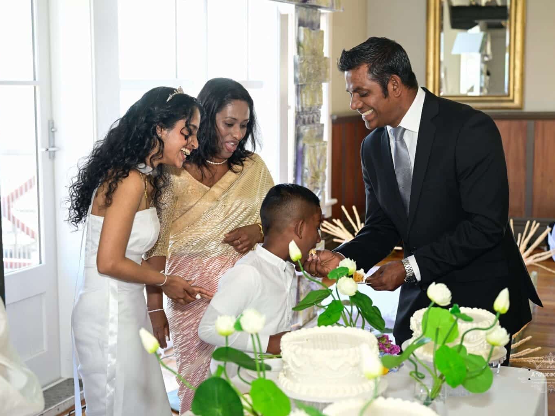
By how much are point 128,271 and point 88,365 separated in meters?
0.33

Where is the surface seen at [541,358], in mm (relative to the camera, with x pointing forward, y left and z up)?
(3883, -1422, -813)

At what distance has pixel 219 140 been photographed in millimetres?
2468

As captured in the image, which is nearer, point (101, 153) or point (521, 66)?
point (101, 153)

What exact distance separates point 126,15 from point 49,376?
1800 millimetres

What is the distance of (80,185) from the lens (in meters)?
2.13

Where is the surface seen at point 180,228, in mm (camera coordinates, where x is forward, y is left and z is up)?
(2488, 334, -71)

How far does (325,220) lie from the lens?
20.2 ft

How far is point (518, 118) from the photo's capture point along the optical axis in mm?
7386

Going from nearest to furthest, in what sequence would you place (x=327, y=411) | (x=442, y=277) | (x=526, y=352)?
1. (x=327, y=411)
2. (x=442, y=277)
3. (x=526, y=352)

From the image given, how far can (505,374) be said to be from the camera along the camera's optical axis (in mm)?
1691

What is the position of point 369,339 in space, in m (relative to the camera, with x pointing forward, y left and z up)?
(1.34, -0.17, -0.24)

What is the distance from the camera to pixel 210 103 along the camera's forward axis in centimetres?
244

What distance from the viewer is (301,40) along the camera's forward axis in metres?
5.14

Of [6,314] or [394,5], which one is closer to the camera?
[6,314]

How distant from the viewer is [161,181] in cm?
234

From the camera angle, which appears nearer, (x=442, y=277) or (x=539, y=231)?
(x=442, y=277)

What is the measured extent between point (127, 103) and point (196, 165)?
1407 mm

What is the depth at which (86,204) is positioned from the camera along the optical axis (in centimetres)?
212

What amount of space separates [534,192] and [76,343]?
20.4ft

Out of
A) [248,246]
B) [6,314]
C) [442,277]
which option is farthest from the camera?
[248,246]

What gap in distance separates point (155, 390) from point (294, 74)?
335 centimetres

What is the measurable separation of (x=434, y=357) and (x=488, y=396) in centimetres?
40
